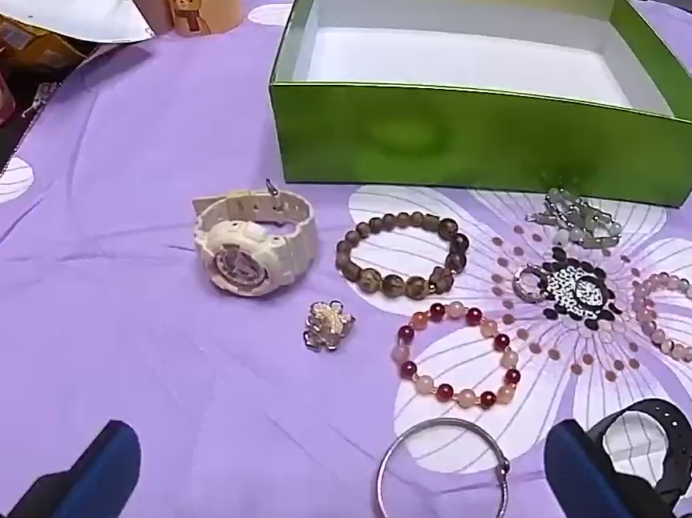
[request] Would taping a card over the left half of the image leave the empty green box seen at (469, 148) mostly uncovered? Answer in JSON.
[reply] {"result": "yes"}
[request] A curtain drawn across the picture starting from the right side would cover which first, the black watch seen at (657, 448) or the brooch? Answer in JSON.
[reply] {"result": "the black watch"}
